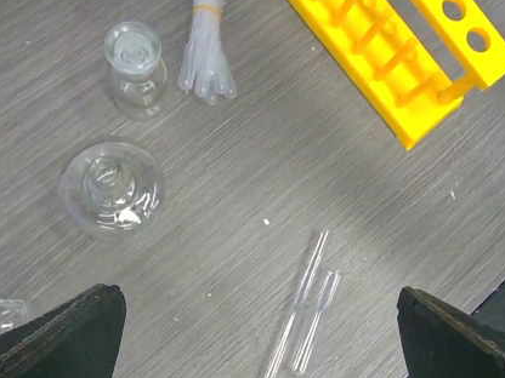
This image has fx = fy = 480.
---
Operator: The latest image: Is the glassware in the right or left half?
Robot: Left
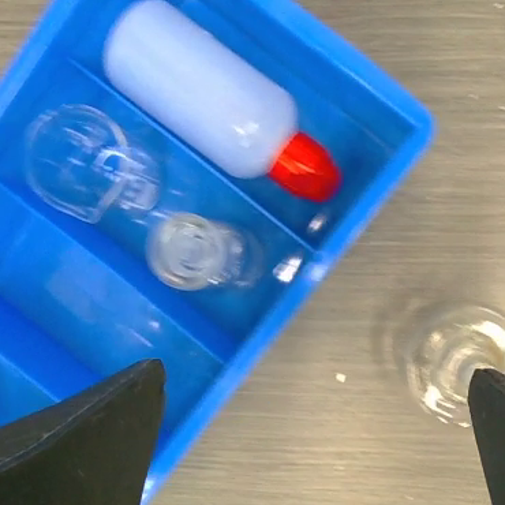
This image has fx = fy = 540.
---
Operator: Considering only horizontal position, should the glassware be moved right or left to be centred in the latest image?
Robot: Right
